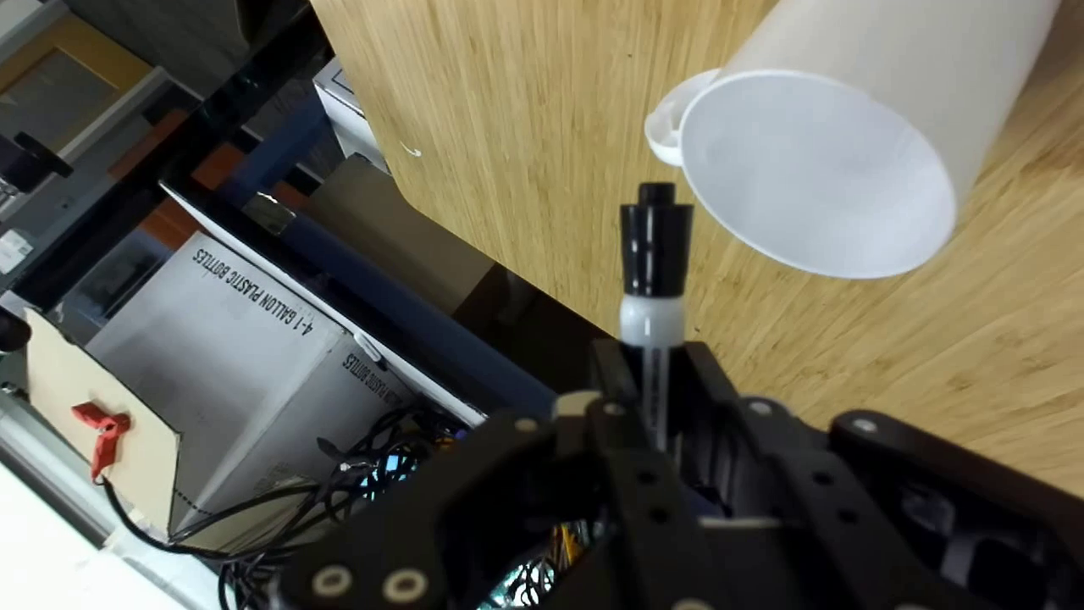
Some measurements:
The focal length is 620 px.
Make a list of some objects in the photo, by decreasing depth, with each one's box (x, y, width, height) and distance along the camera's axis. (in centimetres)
1. white cardboard box: [313, 58, 76, 115], 80.6 cm
2. white cardboard box: [28, 234, 384, 298], 77.1 cm
3. red clamp: [72, 402, 58, 81], 68.0 cm
4. white cup: [644, 0, 415, 279], 13.3 cm

